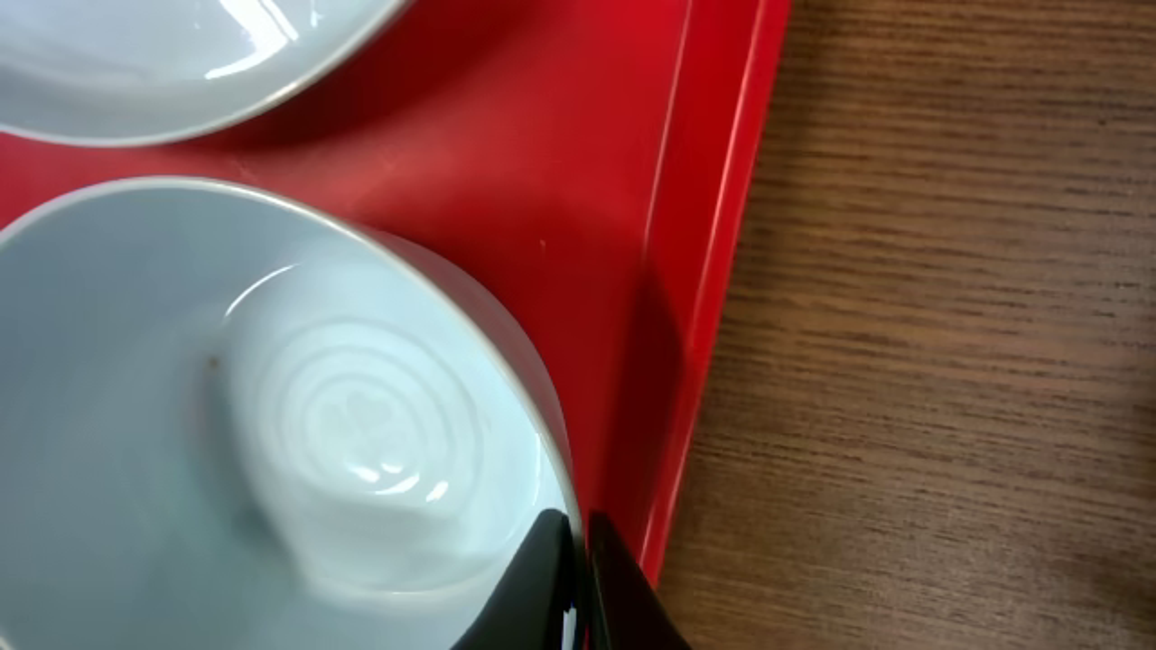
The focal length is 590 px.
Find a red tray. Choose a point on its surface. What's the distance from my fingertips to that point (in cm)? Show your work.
Where the fingertips would meet: at (570, 538), depth ≈ 9.5 cm
Red tray: at (531, 134), depth ≈ 12.1 cm
Ahead = object depth − fingertip depth = 12.1 − 9.5 = 2.6 cm
Right of the fingertips ≈ -0.8 cm
Down from the fingertips ≈ -7.4 cm
Straight-line distance = √(ahead² + right² + down²) = √(2.6² + (-0.8)² + (-7.4)²) = 7.9 cm
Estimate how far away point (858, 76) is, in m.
0.11
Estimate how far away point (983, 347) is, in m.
0.12
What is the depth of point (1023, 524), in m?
0.13
